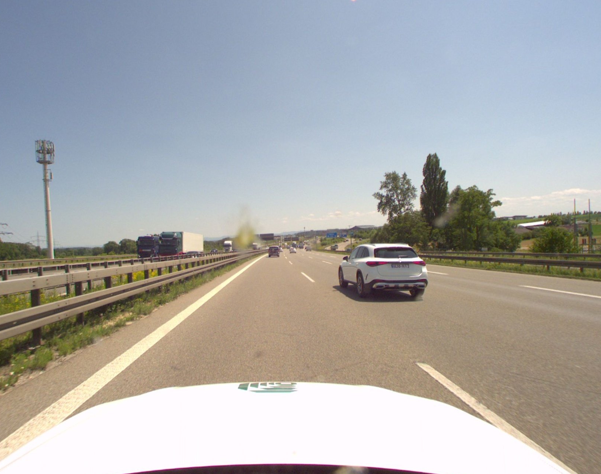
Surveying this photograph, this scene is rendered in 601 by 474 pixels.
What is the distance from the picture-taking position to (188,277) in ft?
52.6

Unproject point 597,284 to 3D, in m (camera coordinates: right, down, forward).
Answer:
(10.97, 1.78, 14.73)

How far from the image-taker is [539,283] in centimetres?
1481

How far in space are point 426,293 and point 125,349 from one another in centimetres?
716

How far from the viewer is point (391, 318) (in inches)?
301

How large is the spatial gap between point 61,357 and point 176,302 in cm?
508

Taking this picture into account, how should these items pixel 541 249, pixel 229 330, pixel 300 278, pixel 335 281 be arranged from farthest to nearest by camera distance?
pixel 541 249
pixel 300 278
pixel 335 281
pixel 229 330

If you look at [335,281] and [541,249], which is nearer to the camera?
[335,281]

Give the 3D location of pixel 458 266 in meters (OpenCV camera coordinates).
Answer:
(11.03, 2.10, 26.98)

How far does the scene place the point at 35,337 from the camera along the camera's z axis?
5.40 metres

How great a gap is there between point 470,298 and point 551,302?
181 cm

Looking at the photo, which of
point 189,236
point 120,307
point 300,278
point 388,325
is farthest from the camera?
point 189,236

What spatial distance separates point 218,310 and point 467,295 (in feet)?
24.8

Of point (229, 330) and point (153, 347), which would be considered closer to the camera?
point (153, 347)

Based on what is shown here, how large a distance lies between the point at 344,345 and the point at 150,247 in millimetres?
48515

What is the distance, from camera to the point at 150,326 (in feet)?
22.2

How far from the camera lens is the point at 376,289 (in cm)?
981

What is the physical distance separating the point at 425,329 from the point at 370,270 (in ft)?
11.2

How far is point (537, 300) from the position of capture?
10.4 m

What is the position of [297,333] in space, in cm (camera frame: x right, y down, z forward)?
(-9, 169, 634)

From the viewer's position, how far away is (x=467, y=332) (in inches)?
257

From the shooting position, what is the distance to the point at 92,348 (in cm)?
527
